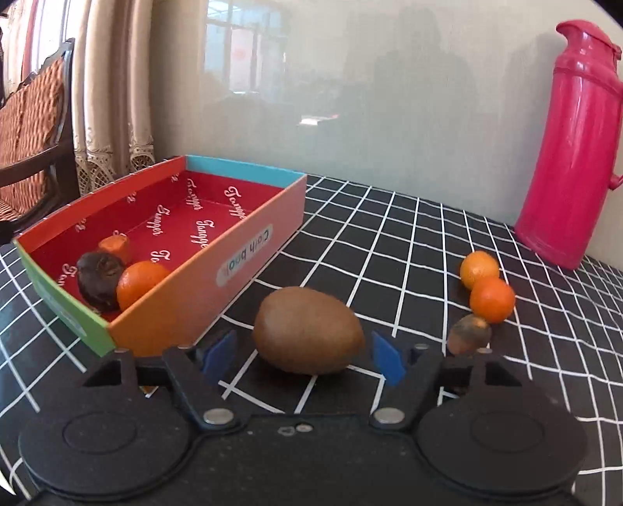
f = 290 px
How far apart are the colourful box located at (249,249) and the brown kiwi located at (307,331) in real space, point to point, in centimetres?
9.8 cm
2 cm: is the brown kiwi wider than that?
Yes
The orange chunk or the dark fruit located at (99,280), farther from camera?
The orange chunk
